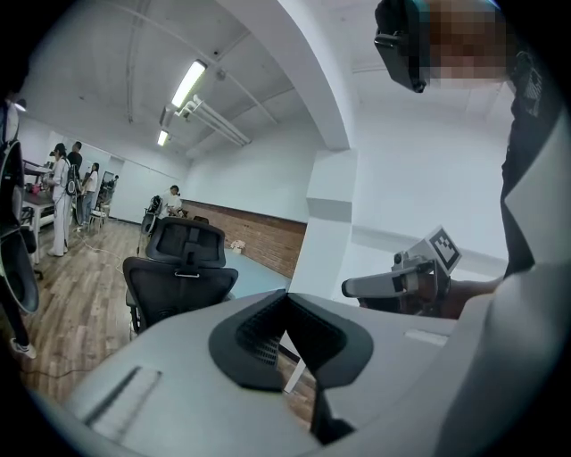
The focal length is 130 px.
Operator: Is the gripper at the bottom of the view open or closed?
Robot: It appears to be open.
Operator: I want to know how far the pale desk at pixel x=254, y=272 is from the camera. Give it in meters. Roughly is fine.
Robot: 1.4 metres
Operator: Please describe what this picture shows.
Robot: A wide-angle view from a gripper shows a pale tabletop in a white-walled room with a wooden-look floor, black office chairs, a second gripper-like device bearing a black-and-white marker, and several people in the background.
